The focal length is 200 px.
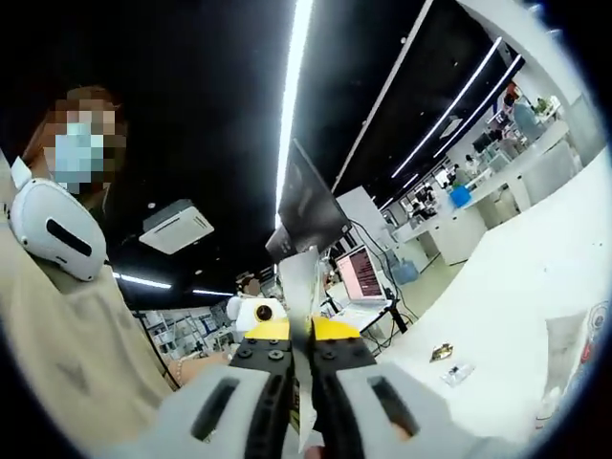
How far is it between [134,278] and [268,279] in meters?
3.593

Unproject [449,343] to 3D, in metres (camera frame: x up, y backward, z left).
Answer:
(-0.302, -0.359, -0.382)

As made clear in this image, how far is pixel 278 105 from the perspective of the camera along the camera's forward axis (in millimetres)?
1817

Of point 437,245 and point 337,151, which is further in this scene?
point 337,151

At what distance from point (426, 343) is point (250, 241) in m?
4.425

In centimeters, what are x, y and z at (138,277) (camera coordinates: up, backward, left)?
(-106.6, -317.2, 361.7)

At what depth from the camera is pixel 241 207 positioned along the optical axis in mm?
3255

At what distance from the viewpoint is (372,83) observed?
6.810ft

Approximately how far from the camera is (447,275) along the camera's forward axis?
2253mm

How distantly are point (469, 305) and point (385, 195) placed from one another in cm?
528.1

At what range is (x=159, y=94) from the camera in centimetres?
105.1

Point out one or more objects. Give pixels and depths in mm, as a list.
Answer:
- open laptop [359,277]: 796 mm
- long ceiling light [295,86]: 1439 mm

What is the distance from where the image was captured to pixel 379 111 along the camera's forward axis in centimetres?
270.2

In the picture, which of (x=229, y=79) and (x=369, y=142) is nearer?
(x=229, y=79)

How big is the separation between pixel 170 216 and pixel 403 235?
387.8 centimetres

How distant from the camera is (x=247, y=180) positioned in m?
2.735

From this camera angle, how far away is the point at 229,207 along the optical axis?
3106 millimetres

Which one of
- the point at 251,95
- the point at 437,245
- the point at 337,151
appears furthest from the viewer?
the point at 337,151
